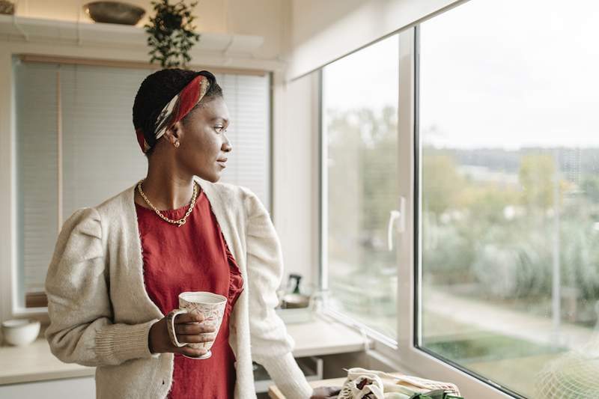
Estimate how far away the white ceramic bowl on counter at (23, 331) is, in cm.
225.8
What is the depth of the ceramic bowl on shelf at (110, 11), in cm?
249.6
